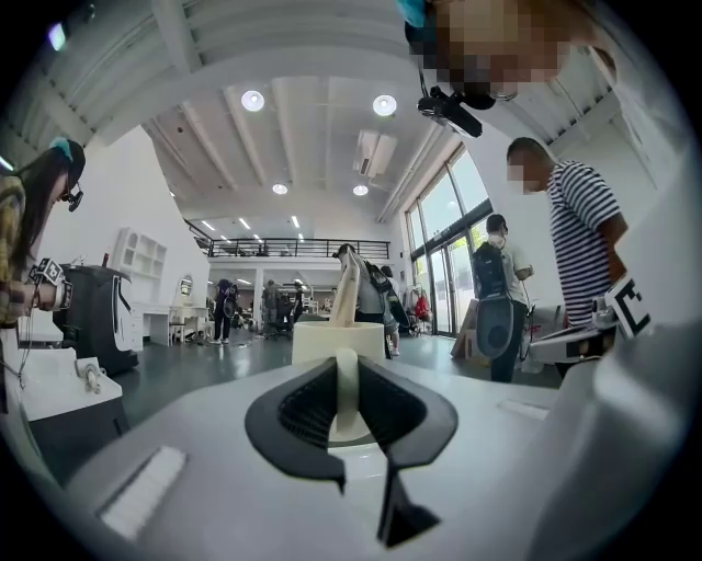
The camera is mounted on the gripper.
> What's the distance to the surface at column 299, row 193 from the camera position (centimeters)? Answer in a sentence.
Along the camera's viewing axis, the surface at column 299, row 193 is 689.2 centimeters out.
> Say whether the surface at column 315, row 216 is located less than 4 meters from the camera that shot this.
no
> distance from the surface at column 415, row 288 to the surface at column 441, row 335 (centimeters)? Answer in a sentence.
The segment joining the surface at column 415, row 288 and the surface at column 441, row 335 has a length of 153.1 centimeters.
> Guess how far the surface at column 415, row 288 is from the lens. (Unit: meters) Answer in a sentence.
From where the picture was taken, the surface at column 415, row 288 is about 4.651 meters away.
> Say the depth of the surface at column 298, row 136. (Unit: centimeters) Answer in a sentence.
The z-distance from the camera to the surface at column 298, row 136 is 454.7 centimeters.
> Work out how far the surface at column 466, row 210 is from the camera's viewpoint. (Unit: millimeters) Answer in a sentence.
The depth of the surface at column 466, row 210 is 3258 millimeters.
